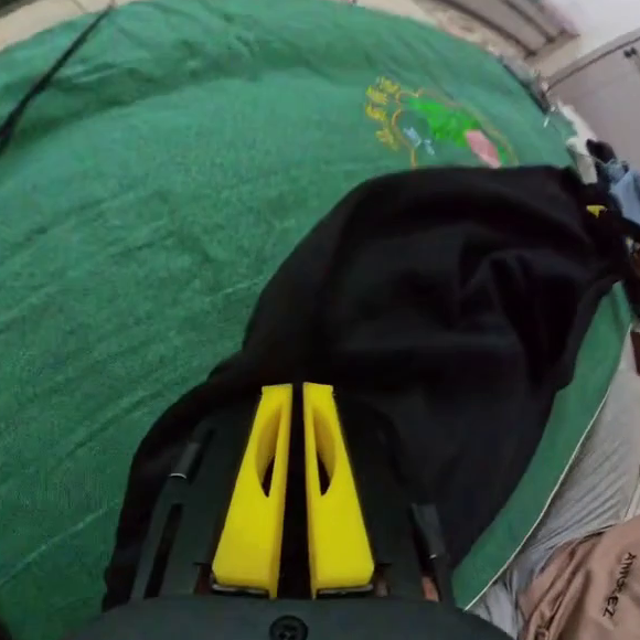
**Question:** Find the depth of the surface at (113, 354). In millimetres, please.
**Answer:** 168 millimetres

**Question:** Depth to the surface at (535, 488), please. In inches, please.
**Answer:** 11.7 inches

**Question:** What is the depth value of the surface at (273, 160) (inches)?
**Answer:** 10.0 inches

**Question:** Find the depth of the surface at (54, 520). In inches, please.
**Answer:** 4.9 inches

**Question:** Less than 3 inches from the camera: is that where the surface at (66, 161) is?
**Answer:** No

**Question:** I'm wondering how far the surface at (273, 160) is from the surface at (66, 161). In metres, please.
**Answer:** 0.172 metres

